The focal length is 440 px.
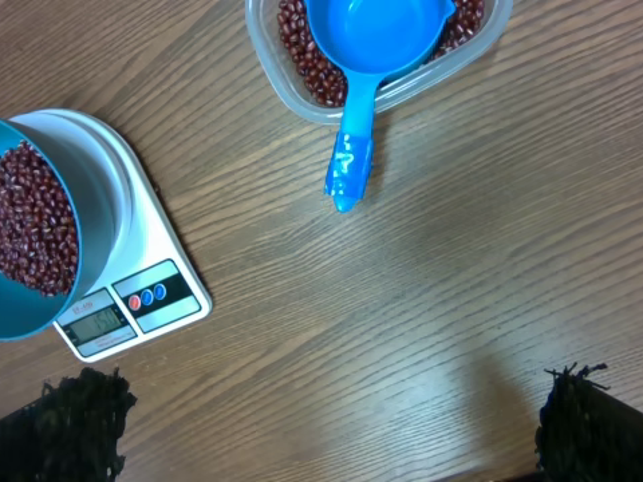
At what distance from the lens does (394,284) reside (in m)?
0.373

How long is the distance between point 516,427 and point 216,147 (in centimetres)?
36.1

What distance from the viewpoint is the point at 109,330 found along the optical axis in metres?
0.414

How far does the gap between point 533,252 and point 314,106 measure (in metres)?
0.212

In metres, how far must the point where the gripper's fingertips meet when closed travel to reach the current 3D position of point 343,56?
0.241

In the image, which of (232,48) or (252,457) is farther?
(252,457)

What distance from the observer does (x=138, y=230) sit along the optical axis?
0.380m

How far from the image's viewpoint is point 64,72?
1.266 feet

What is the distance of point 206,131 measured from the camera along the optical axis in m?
0.374

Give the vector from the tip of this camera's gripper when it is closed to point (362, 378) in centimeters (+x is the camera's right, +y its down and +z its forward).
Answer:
(3.4, 9.1, 30.2)

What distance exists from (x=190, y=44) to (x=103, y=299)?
238mm

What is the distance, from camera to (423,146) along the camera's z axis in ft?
1.132

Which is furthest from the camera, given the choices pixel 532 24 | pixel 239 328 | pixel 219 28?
pixel 239 328

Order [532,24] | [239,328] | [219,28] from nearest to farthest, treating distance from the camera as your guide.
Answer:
[532,24]
[219,28]
[239,328]

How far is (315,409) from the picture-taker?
0.412 m

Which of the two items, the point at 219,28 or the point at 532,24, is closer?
the point at 532,24

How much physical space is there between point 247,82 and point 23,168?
0.190 m

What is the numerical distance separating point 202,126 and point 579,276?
0.337 metres

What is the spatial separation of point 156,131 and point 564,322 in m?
0.384

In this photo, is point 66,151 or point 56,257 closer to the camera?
point 66,151

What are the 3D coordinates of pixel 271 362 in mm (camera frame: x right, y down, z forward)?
(-47, 114, 410)

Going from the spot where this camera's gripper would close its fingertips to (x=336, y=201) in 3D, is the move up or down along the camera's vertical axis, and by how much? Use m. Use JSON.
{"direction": "up", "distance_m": 0.060}

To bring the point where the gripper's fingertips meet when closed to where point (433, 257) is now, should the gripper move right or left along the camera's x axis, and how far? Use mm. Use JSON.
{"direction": "right", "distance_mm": 91}

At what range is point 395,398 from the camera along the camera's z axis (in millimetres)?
395

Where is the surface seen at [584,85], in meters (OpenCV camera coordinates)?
(0.197, -0.117, 0.315)

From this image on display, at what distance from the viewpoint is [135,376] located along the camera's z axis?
44.0cm

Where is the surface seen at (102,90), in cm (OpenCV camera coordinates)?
(-19.0, -13.1, 38.3)
